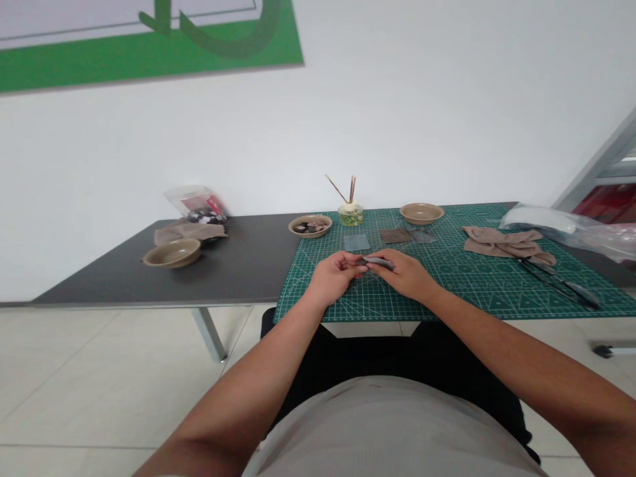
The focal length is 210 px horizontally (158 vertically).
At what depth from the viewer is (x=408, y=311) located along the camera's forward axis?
0.331 metres

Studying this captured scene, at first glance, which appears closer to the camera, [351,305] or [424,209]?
[351,305]

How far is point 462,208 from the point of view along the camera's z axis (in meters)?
0.566

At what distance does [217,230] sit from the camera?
63.7 cm

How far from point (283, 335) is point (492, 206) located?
0.690 metres

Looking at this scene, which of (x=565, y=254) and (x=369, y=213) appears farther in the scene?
(x=369, y=213)

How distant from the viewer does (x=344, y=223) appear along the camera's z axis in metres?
0.587

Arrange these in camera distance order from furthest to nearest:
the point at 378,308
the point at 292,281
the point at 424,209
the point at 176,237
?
the point at 176,237
the point at 424,209
the point at 292,281
the point at 378,308

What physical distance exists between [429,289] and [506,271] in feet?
0.667

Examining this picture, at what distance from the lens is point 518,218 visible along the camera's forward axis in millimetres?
438

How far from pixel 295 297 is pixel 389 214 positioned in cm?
41.1

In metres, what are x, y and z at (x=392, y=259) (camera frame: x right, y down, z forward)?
(0.123, 0.046, 0.328)

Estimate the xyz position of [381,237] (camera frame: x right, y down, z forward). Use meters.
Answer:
(0.164, -0.004, 0.509)

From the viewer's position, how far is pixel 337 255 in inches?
14.38

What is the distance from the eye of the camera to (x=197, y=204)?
28.76 inches

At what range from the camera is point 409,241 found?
476 mm

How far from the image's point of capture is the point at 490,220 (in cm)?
49.0

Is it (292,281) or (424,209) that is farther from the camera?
(424,209)

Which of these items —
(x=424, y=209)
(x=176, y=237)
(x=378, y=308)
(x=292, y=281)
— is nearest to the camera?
(x=378, y=308)

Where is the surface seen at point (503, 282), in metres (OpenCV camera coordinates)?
(0.339, 0.108, 0.330)

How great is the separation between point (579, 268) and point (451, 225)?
0.259m

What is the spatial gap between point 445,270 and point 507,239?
7.14 inches

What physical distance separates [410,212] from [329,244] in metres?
0.249
